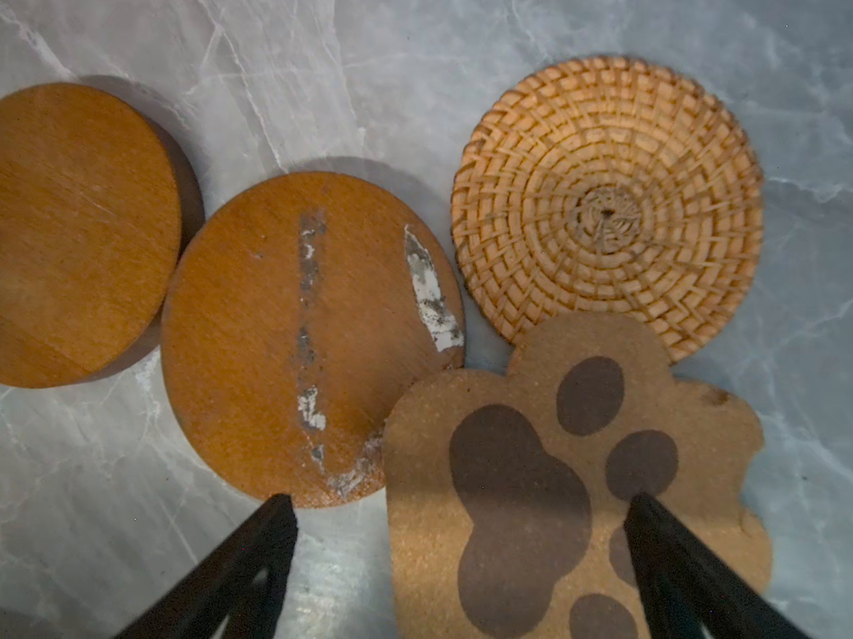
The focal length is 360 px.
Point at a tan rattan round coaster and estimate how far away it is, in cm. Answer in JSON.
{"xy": [609, 180], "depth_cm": 12.9}
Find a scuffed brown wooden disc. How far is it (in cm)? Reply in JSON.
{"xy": [314, 312], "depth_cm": 12.6}
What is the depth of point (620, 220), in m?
0.128
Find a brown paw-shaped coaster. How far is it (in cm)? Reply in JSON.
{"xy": [523, 456], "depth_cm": 11.8}
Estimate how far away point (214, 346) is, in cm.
12.8
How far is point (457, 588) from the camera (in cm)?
11.7
